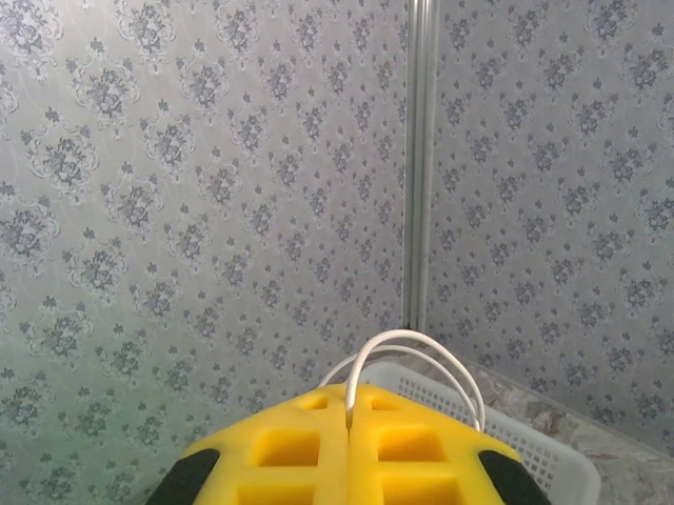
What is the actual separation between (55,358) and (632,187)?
808 millimetres

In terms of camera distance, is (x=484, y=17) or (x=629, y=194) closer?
(x=629, y=194)

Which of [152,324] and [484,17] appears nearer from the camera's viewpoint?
[152,324]

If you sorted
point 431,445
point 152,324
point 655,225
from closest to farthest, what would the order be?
1. point 431,445
2. point 152,324
3. point 655,225

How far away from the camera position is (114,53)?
0.442 meters

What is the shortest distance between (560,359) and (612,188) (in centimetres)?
33.3

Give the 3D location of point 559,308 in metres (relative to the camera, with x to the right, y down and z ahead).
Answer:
(0.394, 0.101, 0.744)

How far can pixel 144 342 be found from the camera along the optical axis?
0.552 m

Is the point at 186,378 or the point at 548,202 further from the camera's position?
the point at 548,202

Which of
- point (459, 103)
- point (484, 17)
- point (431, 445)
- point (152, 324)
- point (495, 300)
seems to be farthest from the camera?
point (495, 300)

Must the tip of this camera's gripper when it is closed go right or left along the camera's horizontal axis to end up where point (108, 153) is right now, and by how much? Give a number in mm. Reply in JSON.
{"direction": "left", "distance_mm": 265}

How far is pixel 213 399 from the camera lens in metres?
0.658

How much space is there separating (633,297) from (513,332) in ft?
0.762

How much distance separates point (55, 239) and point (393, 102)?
586 millimetres

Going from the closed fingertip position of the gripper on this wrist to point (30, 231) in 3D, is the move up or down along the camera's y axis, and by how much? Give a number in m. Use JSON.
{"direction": "up", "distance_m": 0.057}

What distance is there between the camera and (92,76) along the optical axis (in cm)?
43.3

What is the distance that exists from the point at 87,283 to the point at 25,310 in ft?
0.213

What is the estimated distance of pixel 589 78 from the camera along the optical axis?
1.974 feet

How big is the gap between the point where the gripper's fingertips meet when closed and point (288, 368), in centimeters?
69.9

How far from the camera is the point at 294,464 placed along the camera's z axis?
0.237 feet

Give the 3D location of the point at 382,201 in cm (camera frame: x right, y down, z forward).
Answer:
(8.1, -10.3, 82.7)

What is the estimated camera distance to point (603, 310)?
2.260 ft

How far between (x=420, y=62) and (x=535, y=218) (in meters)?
0.352

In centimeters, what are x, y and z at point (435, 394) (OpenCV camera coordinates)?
(14.5, 22.0, 64.2)

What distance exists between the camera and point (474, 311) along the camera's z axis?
0.881 meters

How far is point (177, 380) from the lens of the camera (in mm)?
602

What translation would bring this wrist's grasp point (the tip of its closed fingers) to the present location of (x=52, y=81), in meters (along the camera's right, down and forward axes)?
(-0.293, -0.208, 0.318)
